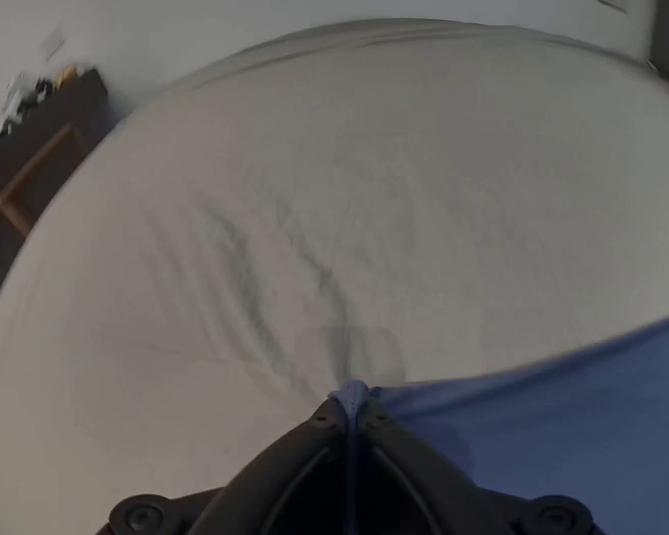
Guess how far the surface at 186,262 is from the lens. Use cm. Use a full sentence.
The surface at 186,262 appears at a camera distance of 19.3cm.
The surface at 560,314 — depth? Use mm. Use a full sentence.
In camera coordinates, the surface at 560,314 has a depth of 114mm.
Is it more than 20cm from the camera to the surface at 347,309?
No
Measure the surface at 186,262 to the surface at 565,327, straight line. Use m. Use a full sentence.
The actual distance between the surface at 186,262 and the surface at 565,327 is close to 0.238m.
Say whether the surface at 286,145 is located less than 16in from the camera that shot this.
Yes
